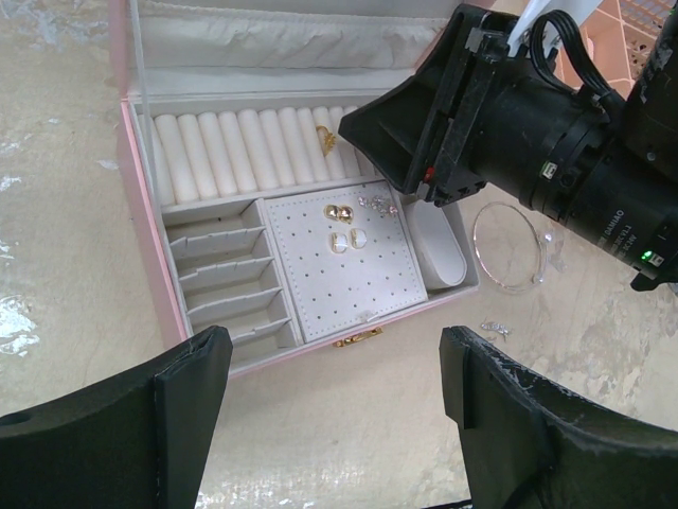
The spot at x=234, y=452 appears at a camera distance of 0.335 meters.
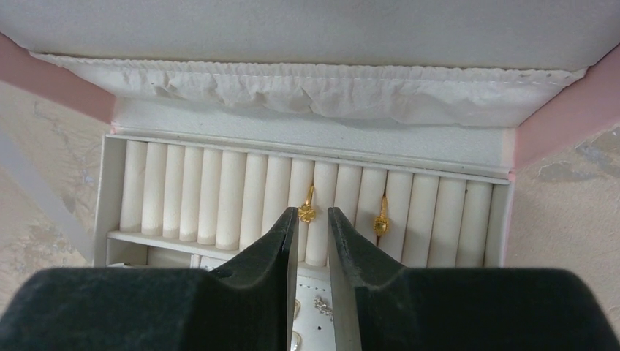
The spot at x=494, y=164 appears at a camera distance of 0.144 meters.
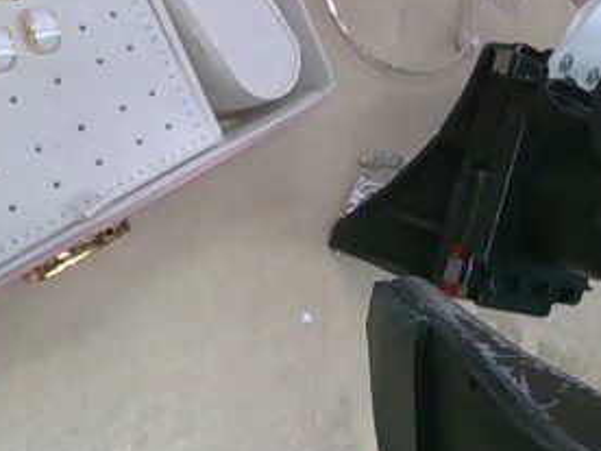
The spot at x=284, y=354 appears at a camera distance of 0.424 meters.
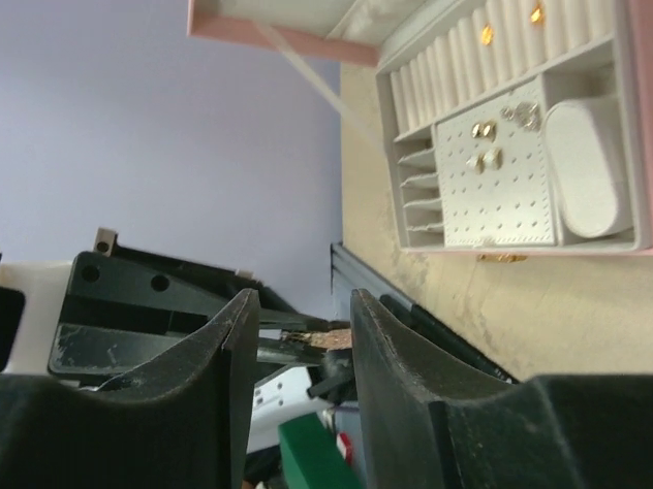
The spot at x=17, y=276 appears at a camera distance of 0.208 meters.
